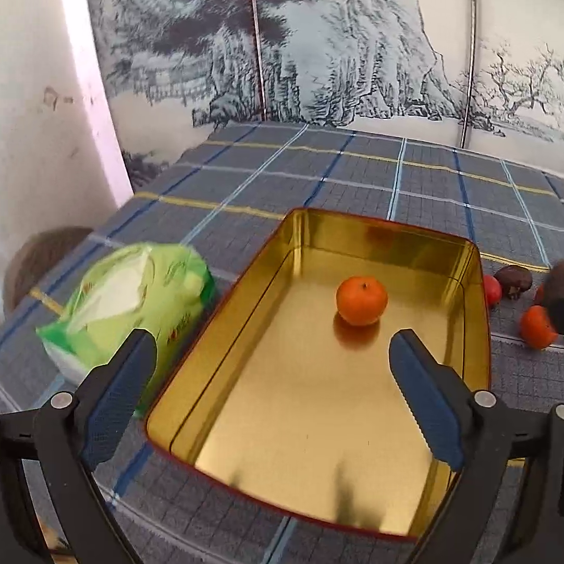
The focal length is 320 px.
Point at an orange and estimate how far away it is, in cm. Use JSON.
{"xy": [359, 296], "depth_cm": 22.8}
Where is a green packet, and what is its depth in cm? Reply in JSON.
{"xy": [157, 289], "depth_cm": 21.3}
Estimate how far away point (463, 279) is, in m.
0.256
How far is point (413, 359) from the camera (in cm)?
8.8
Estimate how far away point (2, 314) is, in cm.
64.6
